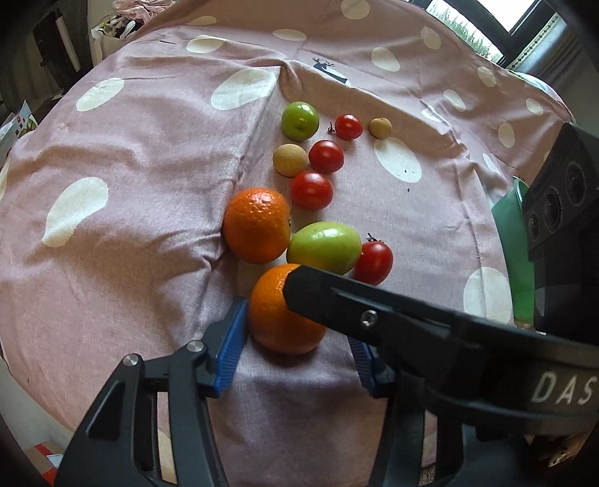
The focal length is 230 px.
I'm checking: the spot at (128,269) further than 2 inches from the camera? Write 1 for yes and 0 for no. 1
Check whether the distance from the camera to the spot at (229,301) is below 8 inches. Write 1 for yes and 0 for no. 1
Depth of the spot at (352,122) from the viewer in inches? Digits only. 7.9
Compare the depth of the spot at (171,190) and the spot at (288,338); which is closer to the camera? spot at (288,338)
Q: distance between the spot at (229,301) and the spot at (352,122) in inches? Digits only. 7.7
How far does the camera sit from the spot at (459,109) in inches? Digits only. 14.3
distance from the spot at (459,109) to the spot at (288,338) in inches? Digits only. 22.9
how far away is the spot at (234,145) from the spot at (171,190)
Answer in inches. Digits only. 2.0
